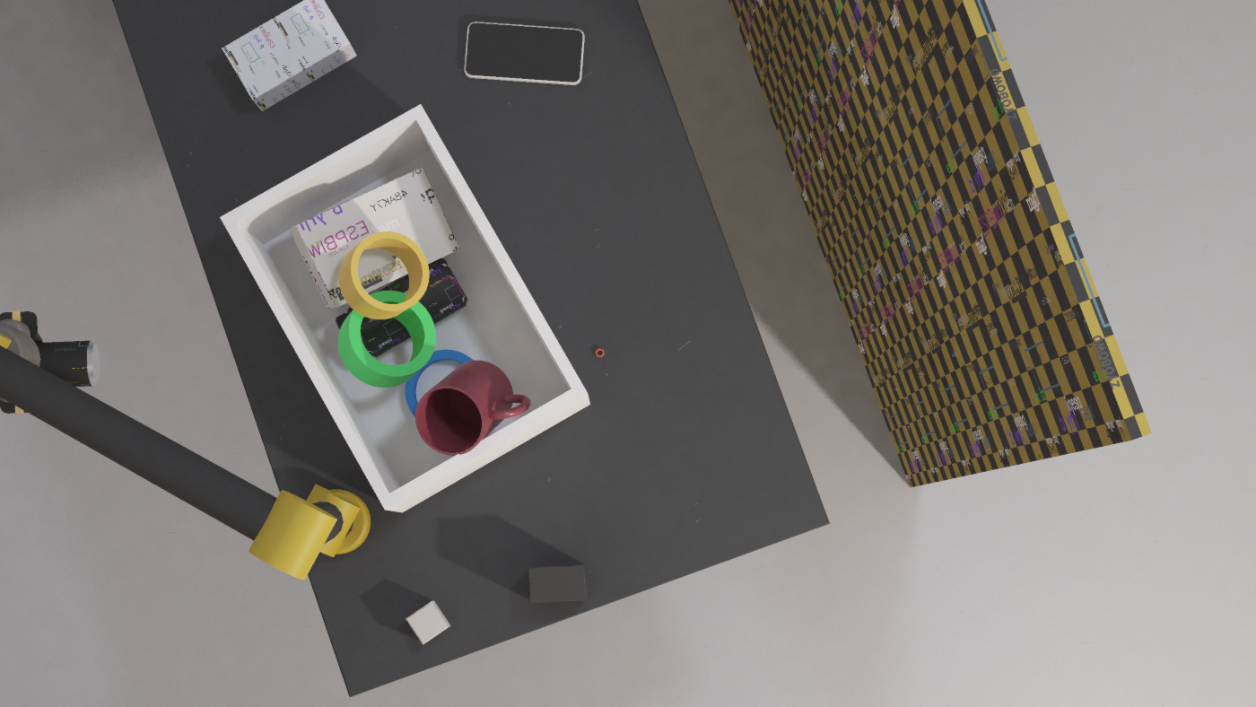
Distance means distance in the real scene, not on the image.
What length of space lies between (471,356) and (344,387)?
15.8 centimetres

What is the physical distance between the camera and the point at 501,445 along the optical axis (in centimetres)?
220.0

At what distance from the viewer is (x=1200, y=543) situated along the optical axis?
3197mm

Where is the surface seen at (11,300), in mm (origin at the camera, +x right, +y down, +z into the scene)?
(-1029, -89, 3235)

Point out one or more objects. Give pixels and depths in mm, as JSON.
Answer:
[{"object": "mug", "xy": [459, 414], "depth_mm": 2262}]

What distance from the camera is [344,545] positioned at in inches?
89.98

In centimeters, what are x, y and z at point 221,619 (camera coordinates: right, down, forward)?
(-66.8, 43.6, 318.2)

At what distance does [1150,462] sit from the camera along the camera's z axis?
126.38 inches

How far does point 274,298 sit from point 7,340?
317 millimetres

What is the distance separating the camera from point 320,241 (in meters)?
2.228

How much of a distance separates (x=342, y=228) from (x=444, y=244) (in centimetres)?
12.1

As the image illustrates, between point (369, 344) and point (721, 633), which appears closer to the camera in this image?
point (369, 344)

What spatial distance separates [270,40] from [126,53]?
41.54 inches

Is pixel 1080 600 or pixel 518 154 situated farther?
pixel 1080 600

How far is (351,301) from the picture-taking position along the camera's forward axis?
7.186 ft

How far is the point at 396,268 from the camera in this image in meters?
2.256

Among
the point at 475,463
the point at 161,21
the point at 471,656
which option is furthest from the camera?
the point at 471,656

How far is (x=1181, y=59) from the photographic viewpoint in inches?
129.06
